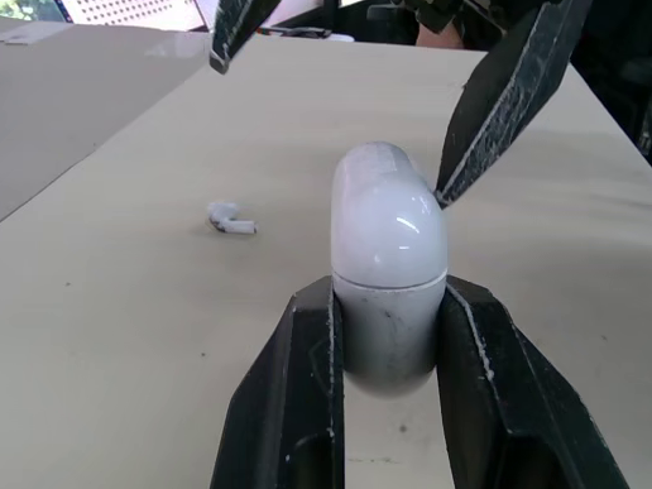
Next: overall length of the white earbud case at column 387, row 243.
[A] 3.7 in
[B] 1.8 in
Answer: B
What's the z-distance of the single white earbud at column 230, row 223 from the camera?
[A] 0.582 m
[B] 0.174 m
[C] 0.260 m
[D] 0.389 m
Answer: C
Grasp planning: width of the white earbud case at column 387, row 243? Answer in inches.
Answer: 0.8 in.
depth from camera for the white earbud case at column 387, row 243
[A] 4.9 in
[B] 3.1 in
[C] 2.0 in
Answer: B
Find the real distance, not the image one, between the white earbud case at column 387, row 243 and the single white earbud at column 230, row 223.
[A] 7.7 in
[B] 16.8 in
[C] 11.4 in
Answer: A
